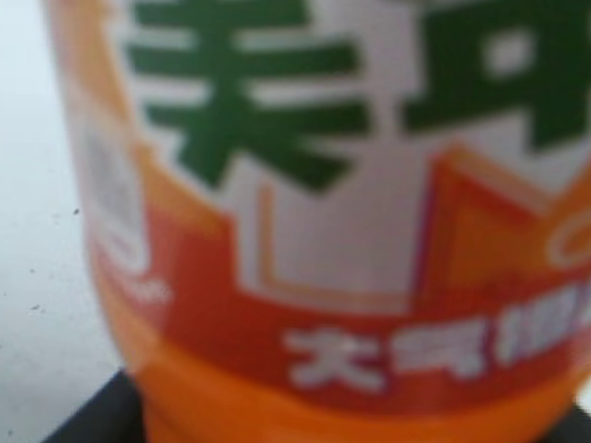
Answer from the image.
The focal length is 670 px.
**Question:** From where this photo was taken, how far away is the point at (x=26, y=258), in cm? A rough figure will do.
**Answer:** 21 cm

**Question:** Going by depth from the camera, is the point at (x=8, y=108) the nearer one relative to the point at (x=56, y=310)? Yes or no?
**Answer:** No

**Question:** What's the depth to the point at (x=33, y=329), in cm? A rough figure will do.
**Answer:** 20 cm

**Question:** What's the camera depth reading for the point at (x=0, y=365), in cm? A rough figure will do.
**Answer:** 19 cm

